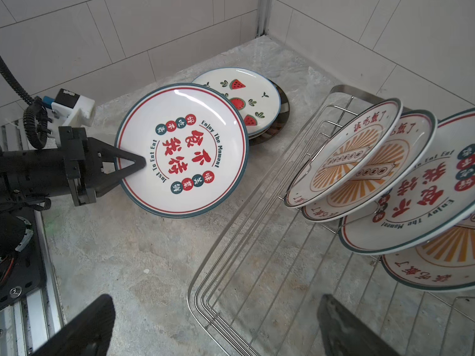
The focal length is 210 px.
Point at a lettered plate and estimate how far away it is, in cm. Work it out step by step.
Position in the image: (182, 127)
Edges: (174, 84), (191, 216)
Size in the image = sqrt((191 - 174)^2 + (216 - 84)^2) = 133 px
Actual size: about 20.0 cm
Depth = focal length * actual size / size in the image = 210 * 20.0 / 133 = 31.6 cm
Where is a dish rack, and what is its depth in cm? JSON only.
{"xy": [278, 259], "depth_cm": 33.0}
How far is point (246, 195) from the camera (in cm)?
38.7
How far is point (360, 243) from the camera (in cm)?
26.2
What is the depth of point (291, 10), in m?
0.585
